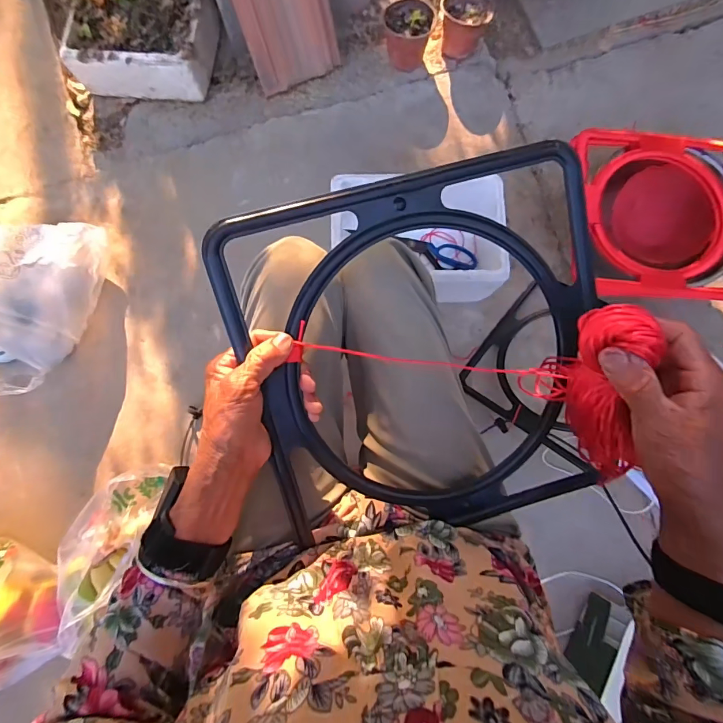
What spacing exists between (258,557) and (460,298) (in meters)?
0.611

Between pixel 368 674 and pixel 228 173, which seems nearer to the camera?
pixel 368 674

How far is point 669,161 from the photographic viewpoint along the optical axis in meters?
0.843

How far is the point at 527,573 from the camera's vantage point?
1.354 ft

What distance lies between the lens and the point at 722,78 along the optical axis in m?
1.041

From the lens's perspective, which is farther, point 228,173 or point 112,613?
point 228,173

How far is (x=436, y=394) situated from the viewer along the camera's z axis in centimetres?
42.8

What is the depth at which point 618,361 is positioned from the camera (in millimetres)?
278

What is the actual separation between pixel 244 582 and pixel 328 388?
0.655 ft

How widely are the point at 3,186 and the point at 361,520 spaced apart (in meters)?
1.171

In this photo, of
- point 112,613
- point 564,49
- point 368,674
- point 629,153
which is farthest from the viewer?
point 564,49

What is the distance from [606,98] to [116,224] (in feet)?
3.968

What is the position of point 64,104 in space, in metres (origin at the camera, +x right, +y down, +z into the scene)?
(-0.721, -0.625, 1.002)

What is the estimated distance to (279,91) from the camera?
101.3 centimetres

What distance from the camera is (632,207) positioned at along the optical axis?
95.9 centimetres

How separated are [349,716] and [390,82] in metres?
1.185

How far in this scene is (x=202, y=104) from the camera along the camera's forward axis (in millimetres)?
1011

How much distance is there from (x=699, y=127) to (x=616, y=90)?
0.224 meters

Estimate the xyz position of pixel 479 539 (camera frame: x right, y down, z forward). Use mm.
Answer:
(113, 171, 395)

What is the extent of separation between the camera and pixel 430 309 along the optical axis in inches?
17.88

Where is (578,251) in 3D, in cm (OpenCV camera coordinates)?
(19.7, -10.0, 37.5)

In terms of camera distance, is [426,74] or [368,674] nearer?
[368,674]

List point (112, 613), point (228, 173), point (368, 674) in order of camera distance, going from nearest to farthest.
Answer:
point (368, 674)
point (112, 613)
point (228, 173)
